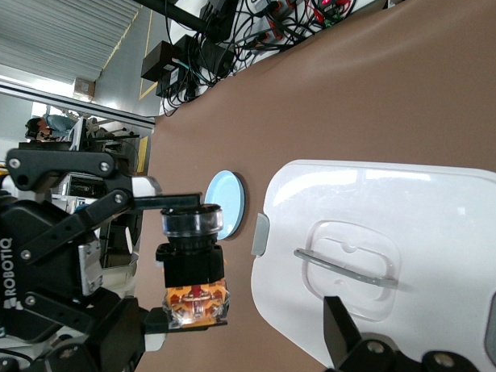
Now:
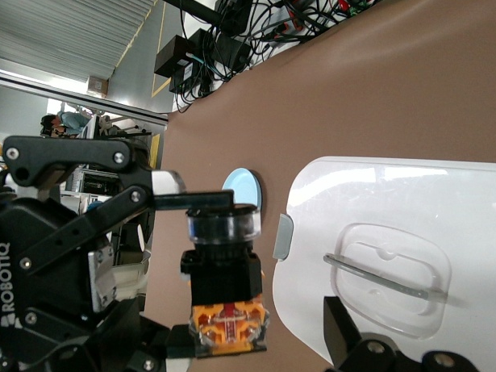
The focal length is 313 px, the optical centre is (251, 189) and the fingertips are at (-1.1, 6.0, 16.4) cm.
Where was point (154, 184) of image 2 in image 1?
[134, 188]
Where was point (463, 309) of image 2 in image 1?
[410, 293]
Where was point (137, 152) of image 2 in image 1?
[120, 162]
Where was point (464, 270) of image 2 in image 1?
[412, 260]
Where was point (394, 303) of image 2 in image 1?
[355, 291]
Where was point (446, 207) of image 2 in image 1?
[398, 205]
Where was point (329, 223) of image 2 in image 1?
[300, 221]
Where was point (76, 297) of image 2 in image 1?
[68, 283]
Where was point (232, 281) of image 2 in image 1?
[198, 267]
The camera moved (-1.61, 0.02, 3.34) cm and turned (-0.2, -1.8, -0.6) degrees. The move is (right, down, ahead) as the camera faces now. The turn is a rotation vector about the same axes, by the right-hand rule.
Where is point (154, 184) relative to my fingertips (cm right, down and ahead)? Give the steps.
Same point in image 1: (134, 188)
Lens distortion: small
With the camera's turn undone = (134, 188) rotated by (0.2, 1.8, 0.6) degrees = (145, 186)
Disparity in x = 145 - 154 = -9 px, too small to triangulate
Depth by eye ~ 14.8 cm
Right of the camera = (x - centre x) * depth / focal length = (154 - 251) * 14.8 / 313 = -4.6 cm
Down from the camera = (y - centre y) * depth / focal length = (184 - 189) * 14.8 / 313 = -0.2 cm
Offset = (right, down, depth) - fingertips = (-4.6, -0.2, 14.8) - (-1.1, 6.0, 16.4) = (-3.5, -6.2, -1.6) cm
Between the fingers? no
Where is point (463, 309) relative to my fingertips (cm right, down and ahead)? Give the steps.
Same point in image 1: (410, 293)
Lens distortion: small
With the camera's turn undone = (410, 293) rotated by (0.2, 1.8, 0.6) degrees = (421, 295)
Disparity in x = 421 - 463 = -42 px
Pixels from centre = 421 - 251 = 170 px
Depth = (focal length * move right - pixels from centre * move ahead) / disparity = (313 * (-1.61) - 170 * 3.34) / (-42) = (-503.93 - 567.8) / (-42) = -1071.73 / (-42) = 25.5 cm
Right of the camera ~ 17.4 cm
Down from the camera ~ 9.9 cm
Offset = (right, down, depth) - fingertips = (17.4, 9.9, 25.5) - (-1.1, 6.0, 16.4) = (18.5, 3.9, 9.1) cm
Between the fingers? no
